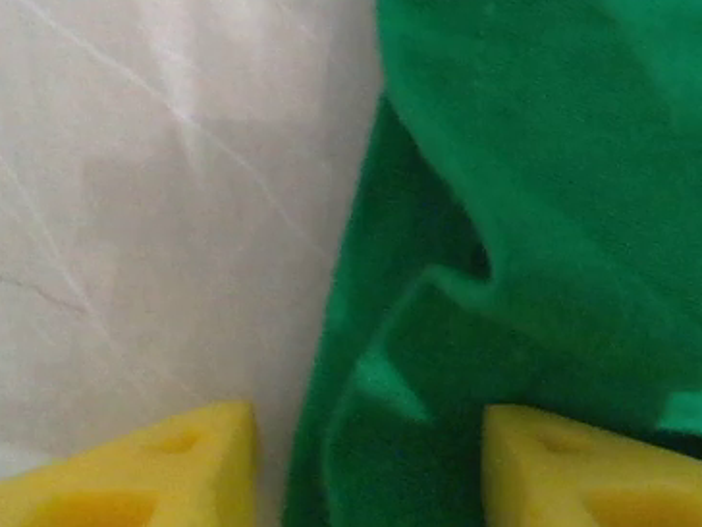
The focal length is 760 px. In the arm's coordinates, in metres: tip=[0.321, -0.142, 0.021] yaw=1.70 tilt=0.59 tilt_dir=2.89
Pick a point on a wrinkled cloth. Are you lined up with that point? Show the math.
Wrinkled cloth: at (674, 203)
Where the gripper would land: (371, 445)
Gap right in the image ≈ 0.039 m
Gap up in the image ≈ 0.029 m
Image right, in the arm's axes = (cos(yaw), sin(yaw)) = (cos(1.70), sin(1.70)) = (-0.129, 0.992)
Image up, in the arm's axes = (-sin(yaw), cos(yaw)) = (-0.992, -0.129)
Move = gap right × image right + gap up × image up = 0.039 × (-0.129, 0.992) + 0.029 × (-0.992, -0.129) = (-0.034, 0.035) m
Goal = tip + move = (0.321, -0.142) + (-0.034, 0.035) = (0.287, -0.107) m
Length of the move = √((-0.034)² + 0.035²) = 0.049 m
Lined up (within 0.02 m)? 0.049 ≥ 0.02, so no
